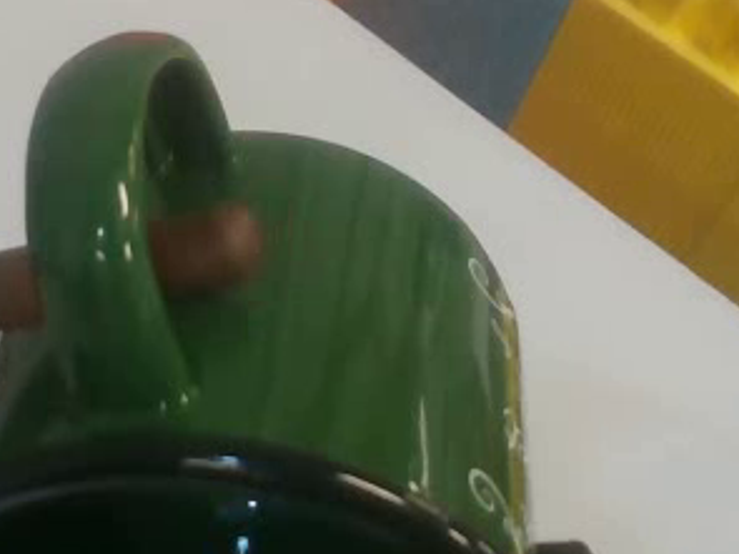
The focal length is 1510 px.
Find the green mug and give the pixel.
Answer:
(274, 429)

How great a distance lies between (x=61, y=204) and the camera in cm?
14.3

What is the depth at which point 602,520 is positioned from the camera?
1.855 ft

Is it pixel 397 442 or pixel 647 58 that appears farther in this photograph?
pixel 647 58

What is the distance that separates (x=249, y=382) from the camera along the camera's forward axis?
0.516 feet

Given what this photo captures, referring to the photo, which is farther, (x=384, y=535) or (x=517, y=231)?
(x=517, y=231)

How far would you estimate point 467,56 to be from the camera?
1.043 meters

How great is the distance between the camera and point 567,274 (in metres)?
0.648

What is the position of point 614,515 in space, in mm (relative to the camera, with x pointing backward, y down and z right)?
(-568, 89, 91)

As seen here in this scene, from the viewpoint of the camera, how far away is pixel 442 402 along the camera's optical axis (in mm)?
170

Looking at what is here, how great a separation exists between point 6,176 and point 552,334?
22.7cm

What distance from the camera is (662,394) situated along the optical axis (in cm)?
61.8

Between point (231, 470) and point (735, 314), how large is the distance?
550 mm

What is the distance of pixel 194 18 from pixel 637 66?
382 millimetres

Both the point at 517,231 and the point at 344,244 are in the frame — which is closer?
the point at 344,244

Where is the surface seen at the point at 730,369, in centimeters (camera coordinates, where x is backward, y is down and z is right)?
(-64.0, 3.9, 14.8)

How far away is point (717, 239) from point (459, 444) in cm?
86.1

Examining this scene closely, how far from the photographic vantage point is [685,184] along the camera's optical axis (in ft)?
3.268
